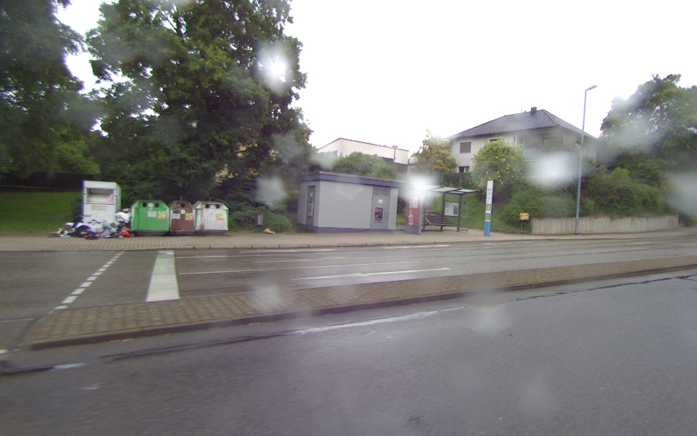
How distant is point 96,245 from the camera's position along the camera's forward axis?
14072 millimetres

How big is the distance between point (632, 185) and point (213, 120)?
111ft

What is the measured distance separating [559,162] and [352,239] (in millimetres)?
22830

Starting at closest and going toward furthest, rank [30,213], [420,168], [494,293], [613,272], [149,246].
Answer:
[494,293], [613,272], [149,246], [30,213], [420,168]

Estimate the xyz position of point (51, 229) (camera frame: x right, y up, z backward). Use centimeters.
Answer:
(-1225, -46, -1635)

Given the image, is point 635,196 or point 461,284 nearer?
point 461,284

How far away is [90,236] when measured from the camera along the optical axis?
15568 millimetres

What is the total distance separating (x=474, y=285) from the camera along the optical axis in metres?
7.40

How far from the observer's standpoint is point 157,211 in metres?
17.4

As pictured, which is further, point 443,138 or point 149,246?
point 443,138

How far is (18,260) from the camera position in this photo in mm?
10129

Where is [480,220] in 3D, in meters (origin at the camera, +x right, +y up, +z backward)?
(10.20, -0.21, -30.20)

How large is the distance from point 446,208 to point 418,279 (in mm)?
19385

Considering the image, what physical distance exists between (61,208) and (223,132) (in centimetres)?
1200

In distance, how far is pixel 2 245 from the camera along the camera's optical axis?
13.2 meters

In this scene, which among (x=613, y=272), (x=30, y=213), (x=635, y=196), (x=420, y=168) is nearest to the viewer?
(x=613, y=272)

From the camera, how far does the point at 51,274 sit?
8241 mm

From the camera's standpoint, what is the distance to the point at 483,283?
303 inches

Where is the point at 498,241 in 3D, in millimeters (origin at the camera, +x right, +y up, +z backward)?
(8039, -1209, -20874)

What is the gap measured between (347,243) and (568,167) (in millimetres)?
21512

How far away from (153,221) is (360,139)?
202ft

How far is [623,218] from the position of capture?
105ft

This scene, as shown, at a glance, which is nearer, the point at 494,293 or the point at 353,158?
the point at 494,293
